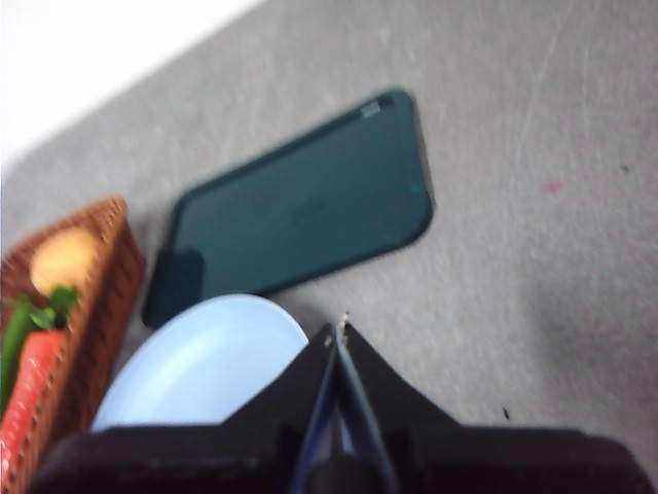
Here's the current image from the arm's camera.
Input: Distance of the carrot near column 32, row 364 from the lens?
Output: about 367 mm
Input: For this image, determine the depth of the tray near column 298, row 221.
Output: about 369 mm
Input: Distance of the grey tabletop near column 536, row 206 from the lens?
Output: about 277 mm
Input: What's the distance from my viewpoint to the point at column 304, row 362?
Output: about 103 mm
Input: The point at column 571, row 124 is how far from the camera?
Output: about 294 mm
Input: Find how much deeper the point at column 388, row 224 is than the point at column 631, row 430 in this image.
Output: about 123 mm
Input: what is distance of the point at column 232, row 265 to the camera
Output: about 381 mm
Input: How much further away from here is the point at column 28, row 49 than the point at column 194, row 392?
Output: about 454 mm
